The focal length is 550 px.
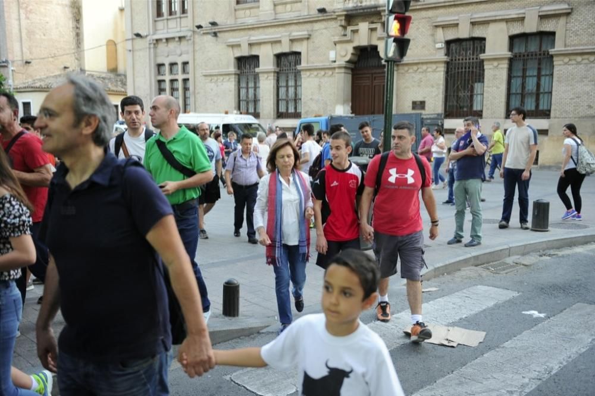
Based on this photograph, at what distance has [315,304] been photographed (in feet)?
19.9

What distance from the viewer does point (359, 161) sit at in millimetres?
8273

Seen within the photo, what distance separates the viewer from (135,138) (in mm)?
5664

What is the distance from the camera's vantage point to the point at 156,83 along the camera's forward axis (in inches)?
1300

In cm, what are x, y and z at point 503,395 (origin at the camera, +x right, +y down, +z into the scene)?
(149, 143, 398)

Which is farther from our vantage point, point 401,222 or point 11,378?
point 401,222

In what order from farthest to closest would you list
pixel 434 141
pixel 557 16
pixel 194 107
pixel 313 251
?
pixel 194 107
pixel 557 16
pixel 434 141
pixel 313 251

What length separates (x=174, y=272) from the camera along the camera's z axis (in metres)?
2.15

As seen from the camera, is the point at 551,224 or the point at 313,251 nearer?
the point at 313,251

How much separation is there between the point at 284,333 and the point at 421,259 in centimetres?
317

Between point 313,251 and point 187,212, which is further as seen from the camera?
point 313,251

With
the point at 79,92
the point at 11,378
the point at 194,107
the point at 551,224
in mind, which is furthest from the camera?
the point at 194,107

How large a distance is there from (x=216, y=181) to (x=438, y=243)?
3.93 m

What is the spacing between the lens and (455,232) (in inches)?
357

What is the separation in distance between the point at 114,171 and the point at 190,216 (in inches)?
112

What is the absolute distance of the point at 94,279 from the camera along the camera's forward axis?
6.89ft

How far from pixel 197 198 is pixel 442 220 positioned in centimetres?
707

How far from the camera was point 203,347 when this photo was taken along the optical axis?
7.28ft

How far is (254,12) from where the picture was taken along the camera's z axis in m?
28.4

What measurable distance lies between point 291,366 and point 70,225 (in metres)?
1.09

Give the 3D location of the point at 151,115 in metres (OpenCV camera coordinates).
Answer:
(-1.31, -0.75, 4.95)

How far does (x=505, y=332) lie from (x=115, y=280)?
4273mm

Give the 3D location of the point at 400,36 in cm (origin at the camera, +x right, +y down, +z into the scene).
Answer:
(148, -232, 791)
